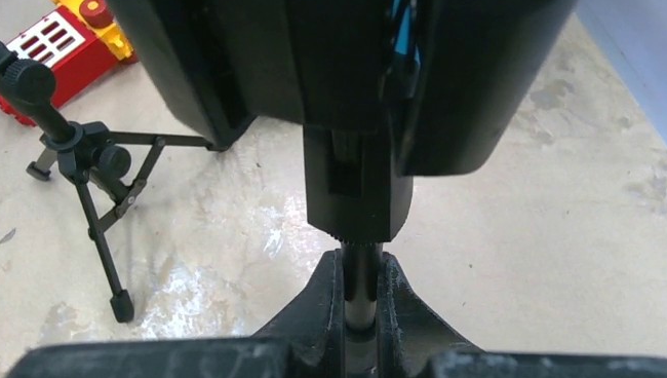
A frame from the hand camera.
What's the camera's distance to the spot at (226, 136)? About 2.8 in.
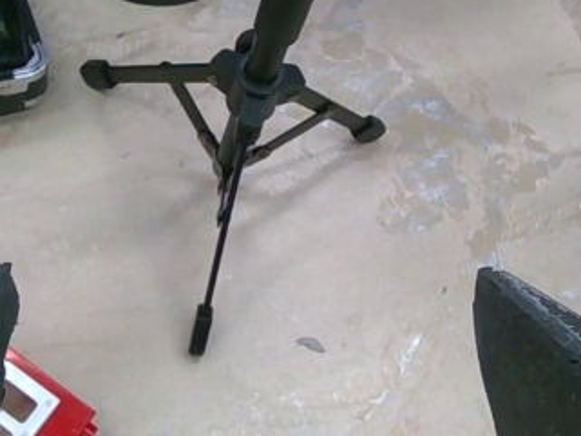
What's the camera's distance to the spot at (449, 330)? About 15.9 in.
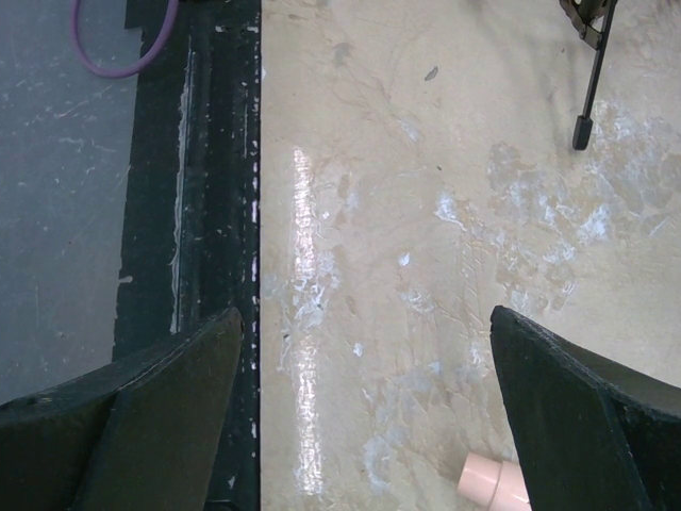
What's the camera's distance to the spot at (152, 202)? About 14.9 in.
